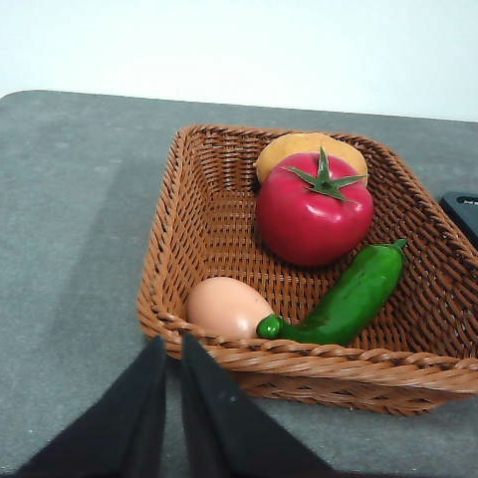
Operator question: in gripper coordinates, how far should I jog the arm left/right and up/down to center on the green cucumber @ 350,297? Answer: 10.4 centimeters to the right and 5.6 centimeters down
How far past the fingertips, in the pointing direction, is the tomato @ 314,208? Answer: 17.9 centimeters
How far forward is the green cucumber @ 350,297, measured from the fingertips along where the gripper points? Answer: 13.7 centimeters
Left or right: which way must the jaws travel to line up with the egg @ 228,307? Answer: right
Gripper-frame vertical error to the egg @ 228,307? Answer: 4.9 centimeters down
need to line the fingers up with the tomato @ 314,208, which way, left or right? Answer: right
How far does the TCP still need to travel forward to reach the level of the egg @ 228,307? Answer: 11.2 centimeters
